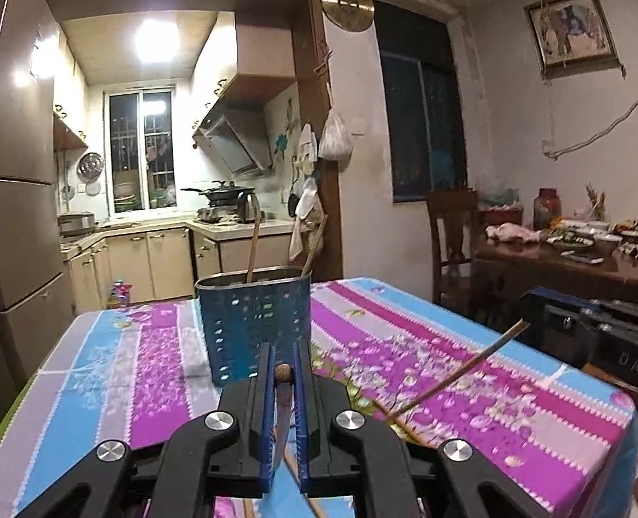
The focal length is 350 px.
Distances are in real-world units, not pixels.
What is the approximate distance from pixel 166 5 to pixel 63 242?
1.90 metres

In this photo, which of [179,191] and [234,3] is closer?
[234,3]

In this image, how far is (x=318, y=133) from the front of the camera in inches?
68.88

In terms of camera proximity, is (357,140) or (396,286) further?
(396,286)

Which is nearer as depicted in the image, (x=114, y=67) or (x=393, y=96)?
(x=393, y=96)

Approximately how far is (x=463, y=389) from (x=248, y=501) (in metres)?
0.30

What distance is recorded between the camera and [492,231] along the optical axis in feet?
4.77

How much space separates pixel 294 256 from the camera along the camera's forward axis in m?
1.88

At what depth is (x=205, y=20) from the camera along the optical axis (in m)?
2.08

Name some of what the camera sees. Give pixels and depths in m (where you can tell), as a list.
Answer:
- dining table (585, 270): 0.835 m
- wooden chopstick (283, 419)
- blue perforated utensil holder (254, 327): 0.435 m

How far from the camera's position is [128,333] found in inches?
23.92

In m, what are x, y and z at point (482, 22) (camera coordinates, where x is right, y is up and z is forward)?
(1.285, 1.753, 1.997)

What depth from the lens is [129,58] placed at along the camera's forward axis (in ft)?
7.89

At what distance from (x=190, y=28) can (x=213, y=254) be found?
5.895 ft

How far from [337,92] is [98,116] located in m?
2.69

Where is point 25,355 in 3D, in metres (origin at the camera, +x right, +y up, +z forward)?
(-0.788, -0.269, 0.683)

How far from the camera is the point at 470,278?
2094mm

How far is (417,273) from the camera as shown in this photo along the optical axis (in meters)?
2.10
